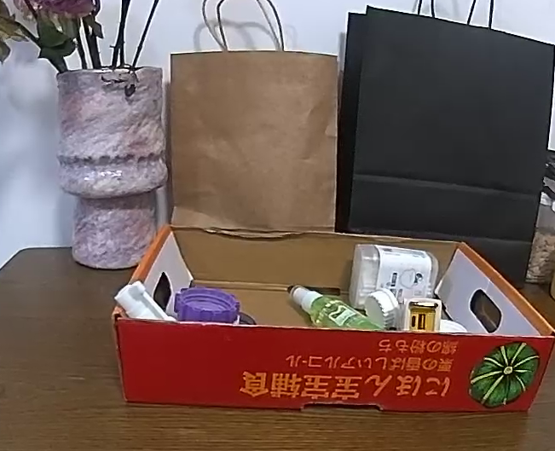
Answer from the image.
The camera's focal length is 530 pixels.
(1) Estimate the extra distance from the camera to the brown paper bag at (252,141) compared with the red cardboard box at (334,375).
A. 0.41 m
B. 0.27 m
C. 0.90 m
D. 0.60 m
Solution: B
(2) Estimate the extra distance from the camera to the green tube at (332,311) compared with the point at (145,379).
A. 0.18 m
B. 0.11 m
Solution: B
(3) Estimate the extra distance from the camera to the black paper bag at (444,128) compared with the white container at (392,274).
A. 0.08 m
B. 0.04 m
Solution: A
(4) Tell me the distance from the viewpoint to the purple-lidded jar at (206,304).
A. 0.25 m
B. 0.09 m
C. 0.15 m
D. 0.41 m
Solution: D
(5) From the camera, how far is the point at (321,164)?
A. 0.43 m
B. 0.63 m
C. 0.30 m
D. 0.20 m
Solution: B
(6) Quick one: depth of the point at (430,358)?
A. 0.55 m
B. 1.34 m
C. 0.86 m
D. 0.35 m
Solution: D
(7) What is the distance between the camera and the point at (62,263)?
A. 2.66 m
B. 1.00 m
C. 1.63 m
D. 0.62 m
Solution: D
(8) What depth does the camera see the point at (325,105) at?
A. 0.30 m
B. 0.43 m
C. 0.62 m
Solution: C
